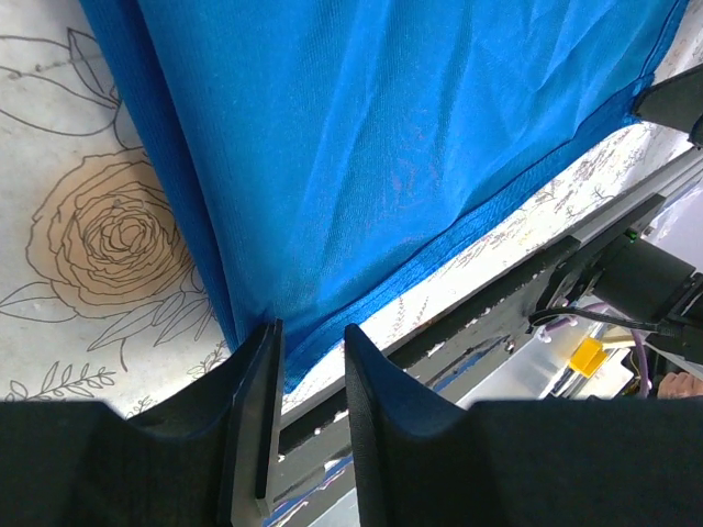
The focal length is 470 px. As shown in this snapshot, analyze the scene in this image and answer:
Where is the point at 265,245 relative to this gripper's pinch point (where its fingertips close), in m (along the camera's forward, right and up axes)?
(-0.027, -0.009, 0.025)

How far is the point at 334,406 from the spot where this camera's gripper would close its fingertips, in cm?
10.2

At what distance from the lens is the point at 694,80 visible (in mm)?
237

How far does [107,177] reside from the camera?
8.5 cm

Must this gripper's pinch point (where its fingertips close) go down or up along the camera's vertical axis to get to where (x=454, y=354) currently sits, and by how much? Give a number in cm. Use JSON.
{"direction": "down", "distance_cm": 3.9}

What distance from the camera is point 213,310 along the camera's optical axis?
0.12 m

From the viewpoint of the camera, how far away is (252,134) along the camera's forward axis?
9.9 cm

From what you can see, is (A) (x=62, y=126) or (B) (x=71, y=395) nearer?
(A) (x=62, y=126)

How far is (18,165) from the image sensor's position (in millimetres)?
73

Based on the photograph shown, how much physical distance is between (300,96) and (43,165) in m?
0.05

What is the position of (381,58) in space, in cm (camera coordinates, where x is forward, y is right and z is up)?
(11.4, 0.7, 4.9)

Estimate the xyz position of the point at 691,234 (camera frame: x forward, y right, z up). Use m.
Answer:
(0.675, 0.463, 0.040)

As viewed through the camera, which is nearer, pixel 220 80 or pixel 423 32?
pixel 220 80

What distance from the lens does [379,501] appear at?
0.07 m

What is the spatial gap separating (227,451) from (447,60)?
11.5 cm

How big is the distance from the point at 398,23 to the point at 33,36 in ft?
0.25

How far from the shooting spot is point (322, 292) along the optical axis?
15.5cm

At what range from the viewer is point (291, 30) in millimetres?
92

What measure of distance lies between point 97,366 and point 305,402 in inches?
4.39

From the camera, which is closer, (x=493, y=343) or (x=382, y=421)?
(x=382, y=421)

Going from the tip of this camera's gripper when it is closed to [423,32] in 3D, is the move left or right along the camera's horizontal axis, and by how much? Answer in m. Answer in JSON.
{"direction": "right", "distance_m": 0.031}

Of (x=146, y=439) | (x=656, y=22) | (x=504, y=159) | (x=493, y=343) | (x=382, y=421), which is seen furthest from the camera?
(x=493, y=343)

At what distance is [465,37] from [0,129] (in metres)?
0.11

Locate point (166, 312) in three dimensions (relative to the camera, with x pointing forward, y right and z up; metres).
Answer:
(0.115, -0.046, -0.012)

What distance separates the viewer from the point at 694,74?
236 millimetres

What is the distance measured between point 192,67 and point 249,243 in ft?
0.15

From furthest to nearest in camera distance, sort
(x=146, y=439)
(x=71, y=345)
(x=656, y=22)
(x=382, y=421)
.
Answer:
(x=656, y=22)
(x=71, y=345)
(x=382, y=421)
(x=146, y=439)
